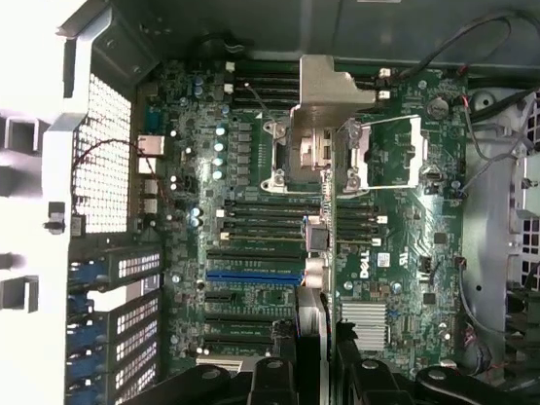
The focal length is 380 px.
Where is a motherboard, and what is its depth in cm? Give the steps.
Pixel: (241, 222)
Edge pixels: (151, 219), (461, 219)
Span in the image = 461 - 151 = 310 px
Actual span ≈ 29.5 cm
Distance = focal length · actual span / span in the image = 380 · 29.5 / 310 = 36.2 cm
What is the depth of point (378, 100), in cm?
35.2
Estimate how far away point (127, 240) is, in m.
0.323
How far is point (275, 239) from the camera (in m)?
0.362
